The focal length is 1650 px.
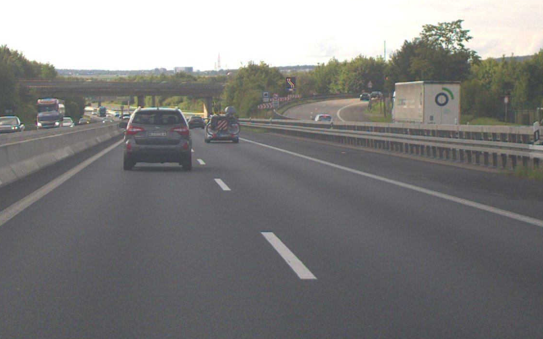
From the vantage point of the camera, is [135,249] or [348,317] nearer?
[348,317]

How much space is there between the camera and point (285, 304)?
43.5ft

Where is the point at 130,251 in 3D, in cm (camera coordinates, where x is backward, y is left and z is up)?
(-1831, 156, -90)

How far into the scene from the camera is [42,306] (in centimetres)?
1301

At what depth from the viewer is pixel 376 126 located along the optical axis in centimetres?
7973

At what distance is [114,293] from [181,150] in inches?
1125

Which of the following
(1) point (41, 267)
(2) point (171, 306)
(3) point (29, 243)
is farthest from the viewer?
(3) point (29, 243)

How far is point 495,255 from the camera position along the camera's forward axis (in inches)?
702

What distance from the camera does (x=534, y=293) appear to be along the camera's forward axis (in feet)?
46.7

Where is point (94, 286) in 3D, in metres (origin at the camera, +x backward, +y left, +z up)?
(-14.37, 1.54, -1.02)

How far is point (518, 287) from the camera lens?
1480 cm

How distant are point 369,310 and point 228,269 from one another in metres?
3.31

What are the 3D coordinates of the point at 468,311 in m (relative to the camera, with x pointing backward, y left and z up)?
(-12.80, -1.51, -1.08)

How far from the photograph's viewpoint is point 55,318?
482 inches

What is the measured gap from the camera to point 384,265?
54.3 feet

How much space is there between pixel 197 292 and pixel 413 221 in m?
9.59

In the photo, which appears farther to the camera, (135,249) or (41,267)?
(135,249)

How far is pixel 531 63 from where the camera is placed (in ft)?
153

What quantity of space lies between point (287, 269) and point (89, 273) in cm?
196

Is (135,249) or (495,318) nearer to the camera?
(495,318)

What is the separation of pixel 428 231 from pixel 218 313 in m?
9.08

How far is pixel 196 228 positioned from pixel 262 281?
6.76m

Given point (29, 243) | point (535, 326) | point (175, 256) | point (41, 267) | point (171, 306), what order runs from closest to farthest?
point (535, 326) < point (171, 306) < point (41, 267) < point (175, 256) < point (29, 243)
